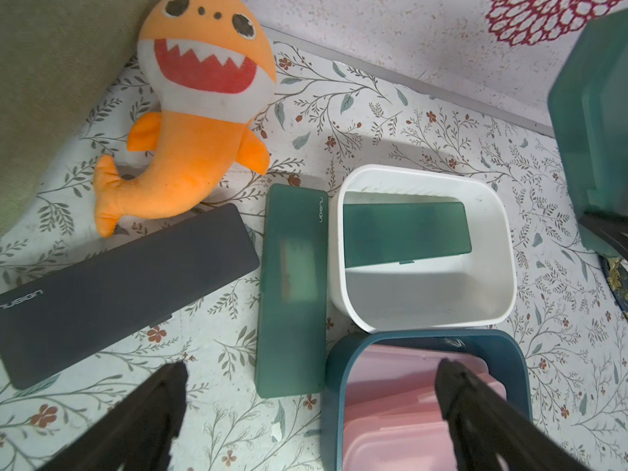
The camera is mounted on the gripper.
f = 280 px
Would a small rightward shift of the gripper, as seen by the wrist camera, take it toward or away from the orange shark plush seen at x=195, y=103?
Away from.
Which side of the image is free of the orange shark plush seen at x=195, y=103, right or left?
Right.
If the camera had to face the black case seen at x=114, y=292 squarely, which way would it rotate, left or right?
Left.
